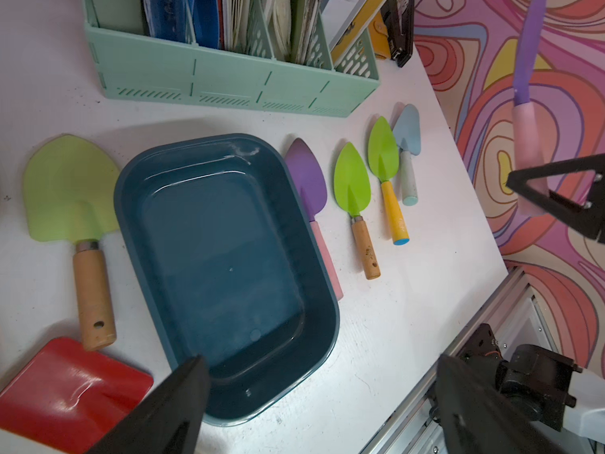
left or right of the jaws: the purple shovel at 303,166 left
How far to go forward till I'm level with the purple shovel at 303,166? 31.0 cm
